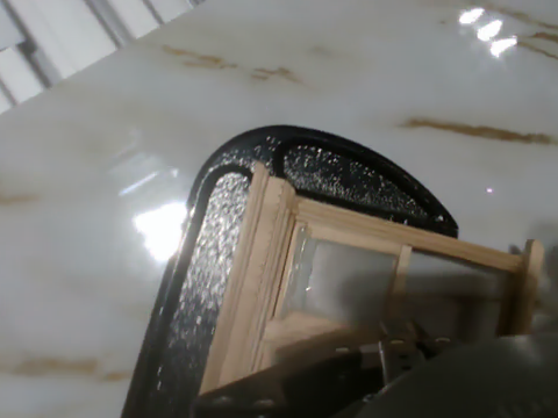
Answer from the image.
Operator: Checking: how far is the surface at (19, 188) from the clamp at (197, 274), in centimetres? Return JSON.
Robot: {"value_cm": 10.3}
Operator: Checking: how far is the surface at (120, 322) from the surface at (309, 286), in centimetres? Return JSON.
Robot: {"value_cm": 10.0}
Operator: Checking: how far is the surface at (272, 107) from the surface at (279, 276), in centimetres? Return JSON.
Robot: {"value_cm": 9.4}
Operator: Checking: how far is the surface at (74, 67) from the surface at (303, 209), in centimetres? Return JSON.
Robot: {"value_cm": 14.5}
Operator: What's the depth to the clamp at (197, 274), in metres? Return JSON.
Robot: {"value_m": 0.270}
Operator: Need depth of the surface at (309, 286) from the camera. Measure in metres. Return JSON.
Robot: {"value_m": 0.269}
